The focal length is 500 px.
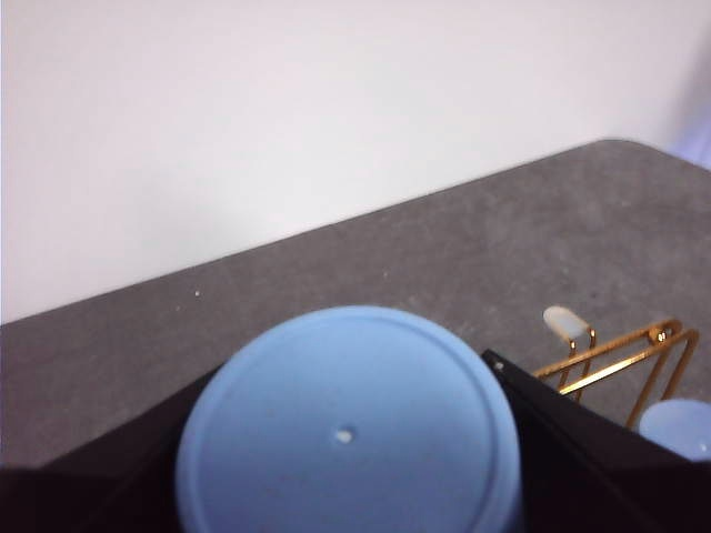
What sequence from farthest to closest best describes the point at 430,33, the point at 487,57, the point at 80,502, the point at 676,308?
the point at 487,57 → the point at 430,33 → the point at 676,308 → the point at 80,502

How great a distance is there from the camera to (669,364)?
0.472 meters

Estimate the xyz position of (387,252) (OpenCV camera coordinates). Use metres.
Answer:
(0.030, -0.018, 0.639)

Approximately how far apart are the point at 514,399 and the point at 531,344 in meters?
0.417

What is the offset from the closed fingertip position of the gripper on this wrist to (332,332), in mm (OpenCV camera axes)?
(-6, -13, -29)

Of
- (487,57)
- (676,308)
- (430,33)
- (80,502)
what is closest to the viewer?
(80,502)

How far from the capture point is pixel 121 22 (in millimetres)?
463

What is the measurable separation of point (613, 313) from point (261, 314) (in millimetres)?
375

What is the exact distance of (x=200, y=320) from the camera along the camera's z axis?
552mm

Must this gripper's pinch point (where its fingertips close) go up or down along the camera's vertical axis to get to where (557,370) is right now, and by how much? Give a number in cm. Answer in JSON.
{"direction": "down", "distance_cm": 2.3}

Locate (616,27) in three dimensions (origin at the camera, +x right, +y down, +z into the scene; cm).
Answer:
(37.1, -35.3, 74.4)

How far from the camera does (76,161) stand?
0.505 metres

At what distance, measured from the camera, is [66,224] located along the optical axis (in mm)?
532

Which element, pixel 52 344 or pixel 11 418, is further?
pixel 52 344

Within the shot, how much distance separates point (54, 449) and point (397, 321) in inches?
17.57

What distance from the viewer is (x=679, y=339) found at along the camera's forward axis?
26.4 cm

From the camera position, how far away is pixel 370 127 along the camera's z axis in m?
0.641

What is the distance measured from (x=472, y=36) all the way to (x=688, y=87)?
512mm

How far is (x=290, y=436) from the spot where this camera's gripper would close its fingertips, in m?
0.043

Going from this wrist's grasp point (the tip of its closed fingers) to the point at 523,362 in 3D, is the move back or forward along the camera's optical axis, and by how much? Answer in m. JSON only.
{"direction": "forward", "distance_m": 0.349}

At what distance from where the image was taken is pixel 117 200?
54.3cm

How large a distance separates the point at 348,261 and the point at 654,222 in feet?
1.329

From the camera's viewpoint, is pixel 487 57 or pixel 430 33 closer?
pixel 430 33

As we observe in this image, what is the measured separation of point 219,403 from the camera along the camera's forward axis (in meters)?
0.097

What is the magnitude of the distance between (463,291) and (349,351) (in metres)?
0.484

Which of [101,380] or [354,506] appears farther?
[101,380]

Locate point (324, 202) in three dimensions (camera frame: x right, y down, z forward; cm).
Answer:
(-5.1, -8.6, 66.7)
